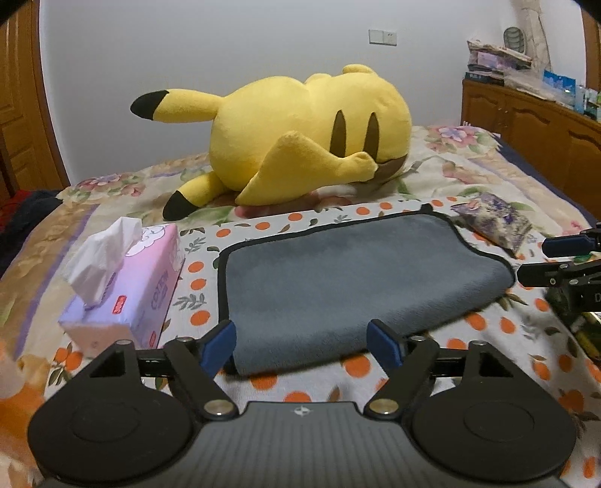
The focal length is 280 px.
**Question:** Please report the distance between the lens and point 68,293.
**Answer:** 292 mm.

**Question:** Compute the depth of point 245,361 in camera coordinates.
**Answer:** 193 mm.

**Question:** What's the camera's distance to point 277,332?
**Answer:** 212 mm.

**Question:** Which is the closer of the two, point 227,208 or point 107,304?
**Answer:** Point 107,304.

